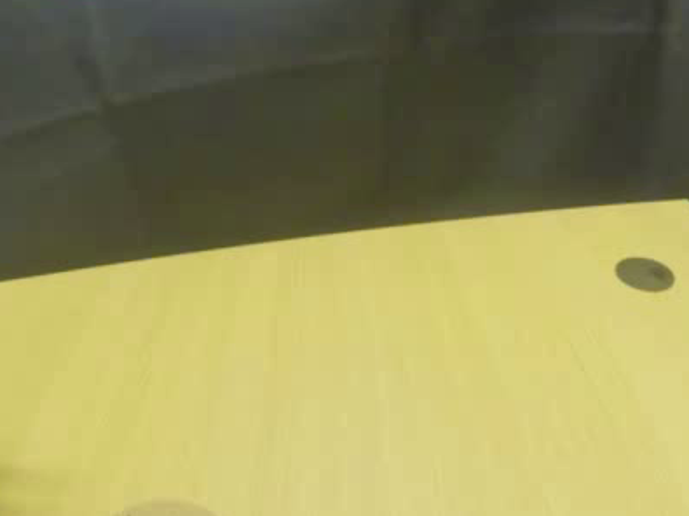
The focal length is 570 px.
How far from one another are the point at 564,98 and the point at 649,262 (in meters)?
0.212

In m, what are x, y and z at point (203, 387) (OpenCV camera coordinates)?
(-0.099, 0.104, 0.376)

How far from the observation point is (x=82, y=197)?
0.634m

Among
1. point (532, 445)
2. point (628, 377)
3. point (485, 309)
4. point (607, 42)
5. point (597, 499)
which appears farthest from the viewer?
point (607, 42)

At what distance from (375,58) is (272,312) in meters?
0.305

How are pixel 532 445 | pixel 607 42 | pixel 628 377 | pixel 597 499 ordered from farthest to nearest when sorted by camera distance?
pixel 607 42
pixel 628 377
pixel 532 445
pixel 597 499

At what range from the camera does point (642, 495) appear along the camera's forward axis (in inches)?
9.74

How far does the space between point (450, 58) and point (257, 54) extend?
195 mm

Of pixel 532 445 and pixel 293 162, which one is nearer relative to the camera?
pixel 532 445

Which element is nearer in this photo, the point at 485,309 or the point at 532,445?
the point at 532,445

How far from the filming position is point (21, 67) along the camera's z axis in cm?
55.5

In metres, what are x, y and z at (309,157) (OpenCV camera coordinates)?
(-0.035, -0.122, 0.593)

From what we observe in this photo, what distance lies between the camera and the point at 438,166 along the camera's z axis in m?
0.589

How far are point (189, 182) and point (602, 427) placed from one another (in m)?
0.508

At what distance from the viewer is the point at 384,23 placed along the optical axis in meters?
0.514

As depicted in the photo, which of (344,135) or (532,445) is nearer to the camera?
(532,445)

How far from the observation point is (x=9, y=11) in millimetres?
521

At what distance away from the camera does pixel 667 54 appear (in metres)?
0.509

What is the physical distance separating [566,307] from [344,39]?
35.2 cm

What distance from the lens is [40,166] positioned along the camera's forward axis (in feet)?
2.014

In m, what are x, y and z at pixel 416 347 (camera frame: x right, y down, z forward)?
(0.052, 0.072, 0.395)

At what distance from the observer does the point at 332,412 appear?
1.122 ft

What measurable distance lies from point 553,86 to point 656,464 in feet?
1.416
